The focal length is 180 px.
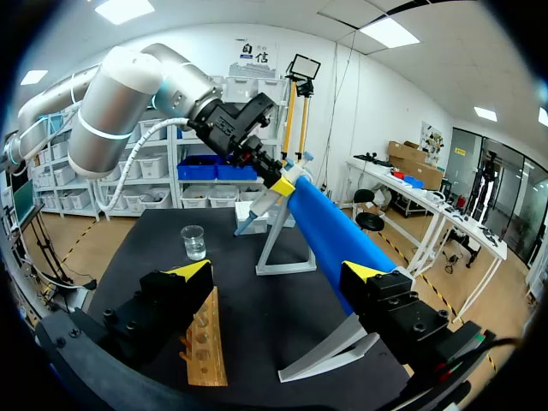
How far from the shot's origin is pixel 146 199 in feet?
5.60

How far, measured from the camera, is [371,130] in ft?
8.47

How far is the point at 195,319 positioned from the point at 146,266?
0.29 metres

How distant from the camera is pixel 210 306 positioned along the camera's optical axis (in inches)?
9.95

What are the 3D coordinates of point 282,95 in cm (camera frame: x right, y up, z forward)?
(4.7, 106.3, 162.6)

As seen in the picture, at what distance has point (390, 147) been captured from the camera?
2.62 m

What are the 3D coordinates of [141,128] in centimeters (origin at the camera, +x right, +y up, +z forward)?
(-145.1, 75.7, 141.5)

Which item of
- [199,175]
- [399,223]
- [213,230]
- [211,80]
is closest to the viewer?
[211,80]

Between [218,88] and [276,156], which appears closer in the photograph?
[218,88]

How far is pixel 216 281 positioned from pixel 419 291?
5.902 feet

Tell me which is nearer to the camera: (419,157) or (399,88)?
(399,88)

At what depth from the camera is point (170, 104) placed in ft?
0.67

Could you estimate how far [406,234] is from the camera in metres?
1.75

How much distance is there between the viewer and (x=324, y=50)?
1.89 meters

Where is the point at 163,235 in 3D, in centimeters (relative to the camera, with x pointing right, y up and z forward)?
(-40.0, -12.6, 53.2)

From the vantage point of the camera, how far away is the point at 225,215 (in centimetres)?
71.4

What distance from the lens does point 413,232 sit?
6.947ft

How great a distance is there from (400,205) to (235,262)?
3.12 meters

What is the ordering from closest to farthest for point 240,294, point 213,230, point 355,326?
point 355,326
point 240,294
point 213,230

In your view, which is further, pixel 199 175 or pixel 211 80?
pixel 199 175

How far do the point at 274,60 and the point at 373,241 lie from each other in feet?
8.64

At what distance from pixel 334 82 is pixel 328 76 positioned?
0.13m

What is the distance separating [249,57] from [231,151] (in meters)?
2.34
